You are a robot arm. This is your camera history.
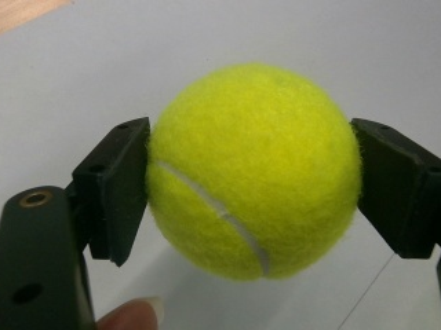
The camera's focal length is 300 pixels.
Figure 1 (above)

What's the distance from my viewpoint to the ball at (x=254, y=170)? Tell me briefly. Approximately 0.08 m.
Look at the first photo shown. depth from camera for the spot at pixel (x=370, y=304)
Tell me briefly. About 0.17 m.
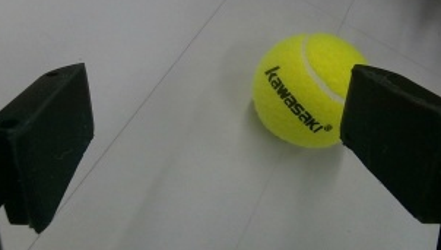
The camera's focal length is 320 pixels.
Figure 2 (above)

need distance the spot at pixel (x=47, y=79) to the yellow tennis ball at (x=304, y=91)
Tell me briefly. Roughly 0.12 m.
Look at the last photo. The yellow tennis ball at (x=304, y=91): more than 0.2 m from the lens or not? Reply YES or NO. NO.
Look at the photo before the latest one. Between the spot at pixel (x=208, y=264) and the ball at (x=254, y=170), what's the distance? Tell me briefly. roughly 0.03 m
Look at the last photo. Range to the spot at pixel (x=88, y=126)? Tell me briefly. Close to 0.09 m.
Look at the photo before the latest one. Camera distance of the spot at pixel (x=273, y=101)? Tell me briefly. 0.09 m from the camera.
